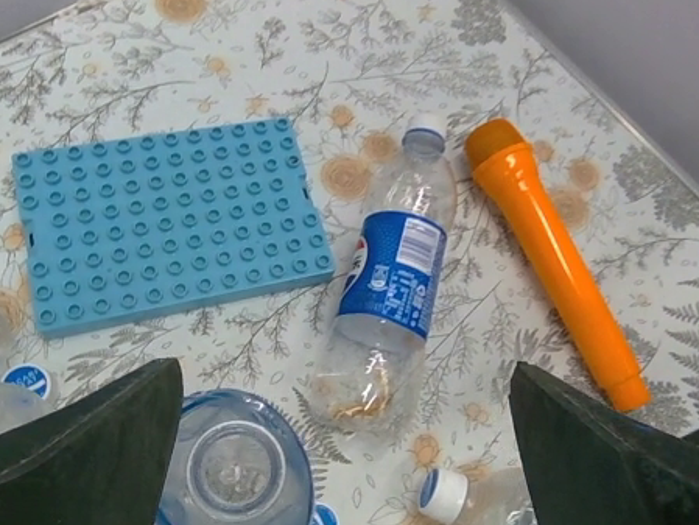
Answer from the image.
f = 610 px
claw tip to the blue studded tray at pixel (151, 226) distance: 12 in
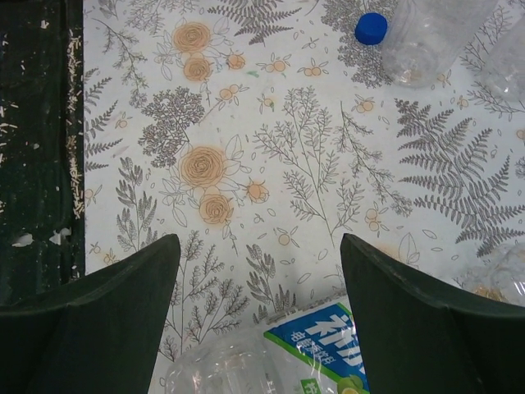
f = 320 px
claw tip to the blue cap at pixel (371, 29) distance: 11 in
